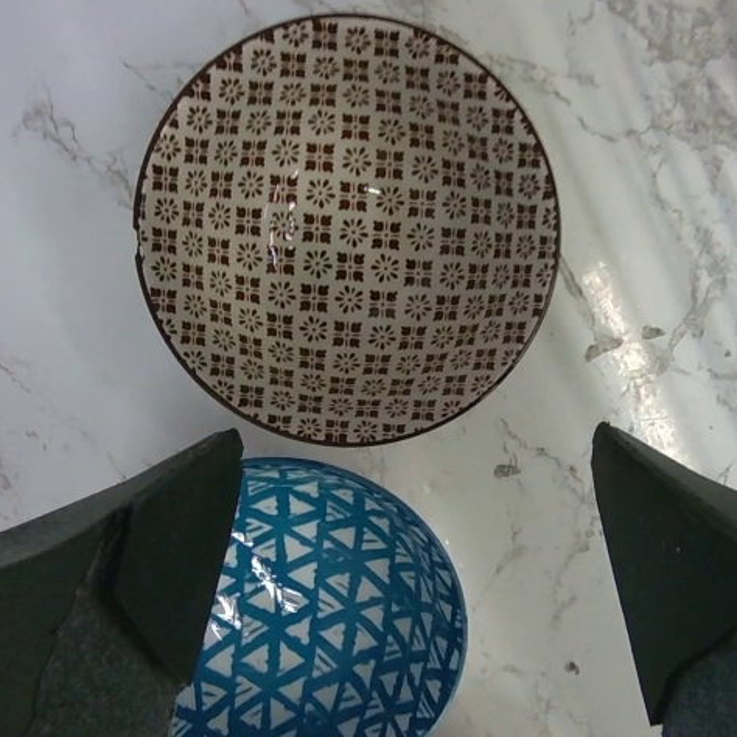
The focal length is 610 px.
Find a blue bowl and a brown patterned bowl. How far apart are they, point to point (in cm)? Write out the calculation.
Blue bowl: pixel (336, 636), depth ≈ 21.7 cm
Brown patterned bowl: pixel (345, 215), depth ≈ 21.4 cm
Difference in the image plane ≈ 15.0 cm
Depth difference = 21.7 - 21.4 = 0.3 cm
Distance = √(difference in the image plane² + depth difference²) = √(15.0² + 0.3²) = 15.0 cm
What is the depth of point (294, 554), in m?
0.218
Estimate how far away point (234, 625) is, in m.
0.218
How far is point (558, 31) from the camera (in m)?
0.220
